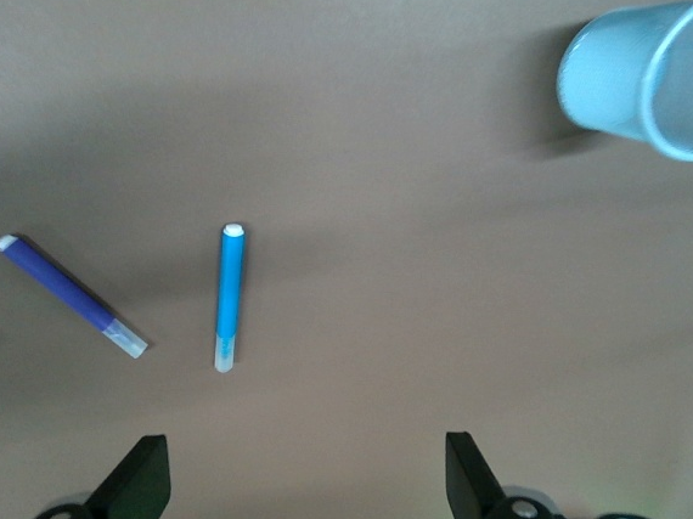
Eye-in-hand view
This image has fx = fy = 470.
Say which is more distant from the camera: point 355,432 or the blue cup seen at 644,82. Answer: I think point 355,432.
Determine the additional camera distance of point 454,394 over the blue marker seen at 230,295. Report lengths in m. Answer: 0.093 m.
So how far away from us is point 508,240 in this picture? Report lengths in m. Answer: I'd estimate 0.398 m.
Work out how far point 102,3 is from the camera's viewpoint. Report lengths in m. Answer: Close to 0.292 m.
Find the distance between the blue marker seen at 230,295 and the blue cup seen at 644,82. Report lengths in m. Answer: Looks like 0.304 m.
